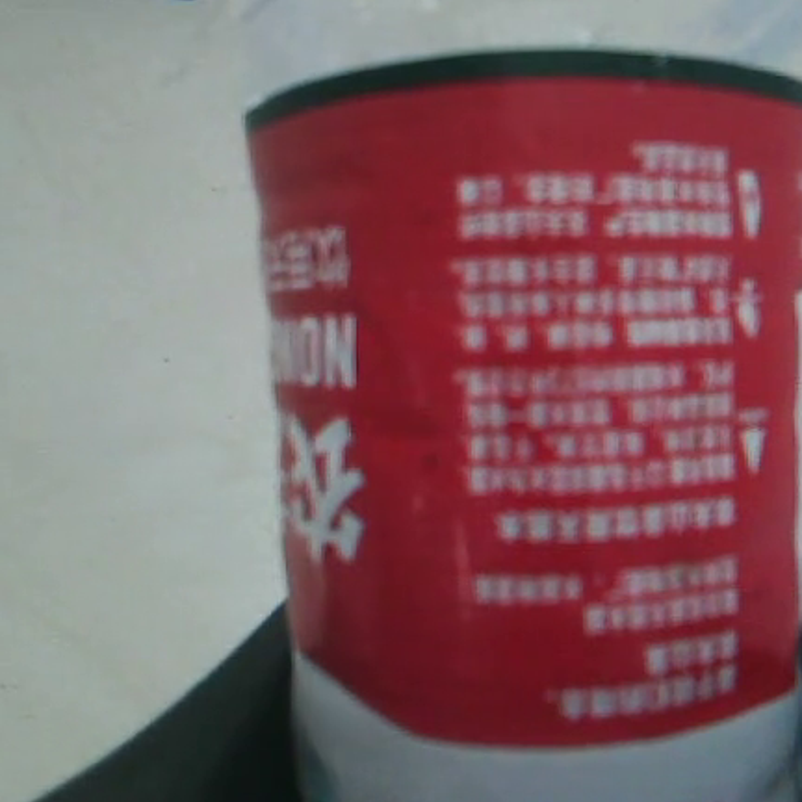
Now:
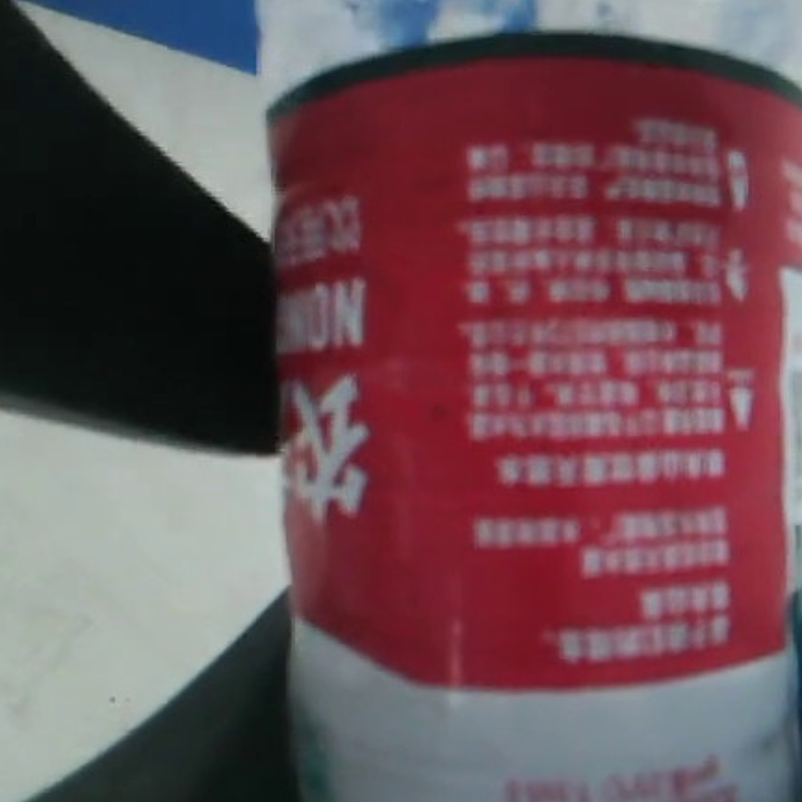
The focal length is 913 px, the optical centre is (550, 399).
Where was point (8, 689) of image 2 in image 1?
out of view
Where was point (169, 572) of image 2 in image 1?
[8, 511]
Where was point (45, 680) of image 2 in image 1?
out of view
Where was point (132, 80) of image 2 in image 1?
out of view
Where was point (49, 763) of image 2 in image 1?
out of view
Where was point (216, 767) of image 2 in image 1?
on the gripper
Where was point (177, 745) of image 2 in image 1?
on the gripper
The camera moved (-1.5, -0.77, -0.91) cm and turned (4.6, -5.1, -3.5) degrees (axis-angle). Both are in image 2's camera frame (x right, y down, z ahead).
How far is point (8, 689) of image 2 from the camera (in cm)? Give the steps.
Same point in image 1: out of view, so can't triangulate
Depth ~ 26.9 cm
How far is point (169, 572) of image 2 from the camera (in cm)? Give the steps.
Same point in image 1: (8, 511)
Lens distortion: small
Corrected for the turn = (8, 511) rotated by (-4.6, 5.1, 3.5) degrees = (100, 549)
Shift in x = 100 - 169 = -69 px
Pixels from centre = 100 - 550 = -450 px
Depth = (focal length * move right - pixels from centre * move ahead) / shift = (913 * (-1.5) - (-450) * (-0.91)) / (-69) = (-1369.5 - 409.5) / (-69) = -1779 / (-69) = 25.8 cm
